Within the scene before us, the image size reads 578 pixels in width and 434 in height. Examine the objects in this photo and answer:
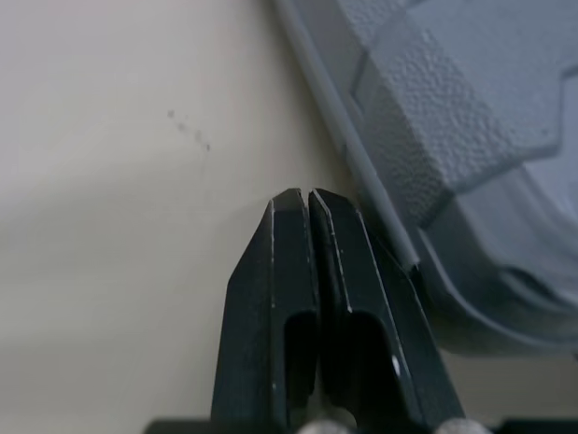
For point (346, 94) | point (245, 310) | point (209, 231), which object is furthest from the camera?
point (209, 231)

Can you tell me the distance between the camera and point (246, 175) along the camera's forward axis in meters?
0.110

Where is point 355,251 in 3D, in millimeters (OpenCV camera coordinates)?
(11, 6, 63)

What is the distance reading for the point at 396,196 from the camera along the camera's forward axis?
0.068 m

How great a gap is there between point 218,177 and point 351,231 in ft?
0.187

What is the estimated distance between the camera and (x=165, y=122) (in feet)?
0.410

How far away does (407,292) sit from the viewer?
0.196ft

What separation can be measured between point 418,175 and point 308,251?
0.075 ft

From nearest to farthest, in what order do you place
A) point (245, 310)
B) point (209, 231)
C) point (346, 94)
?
point (245, 310)
point (346, 94)
point (209, 231)

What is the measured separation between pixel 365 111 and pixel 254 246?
0.113 feet

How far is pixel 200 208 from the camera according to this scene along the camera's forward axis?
0.348 feet

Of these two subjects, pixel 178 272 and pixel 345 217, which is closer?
pixel 345 217

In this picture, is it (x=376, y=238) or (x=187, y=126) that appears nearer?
(x=376, y=238)

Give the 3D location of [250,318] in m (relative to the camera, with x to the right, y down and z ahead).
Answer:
(-0.006, 0.016, 0.058)

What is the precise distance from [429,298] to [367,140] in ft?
0.107

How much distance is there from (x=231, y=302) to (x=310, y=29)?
7.5cm

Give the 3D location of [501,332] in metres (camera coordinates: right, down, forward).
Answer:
(0.036, 0.020, 0.061)

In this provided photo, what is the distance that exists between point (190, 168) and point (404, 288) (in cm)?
7.8

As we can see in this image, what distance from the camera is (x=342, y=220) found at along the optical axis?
6.9 cm

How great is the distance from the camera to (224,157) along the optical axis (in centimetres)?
11.5

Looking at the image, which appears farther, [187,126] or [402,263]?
[187,126]

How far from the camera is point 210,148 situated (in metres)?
0.117

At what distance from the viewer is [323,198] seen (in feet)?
0.254
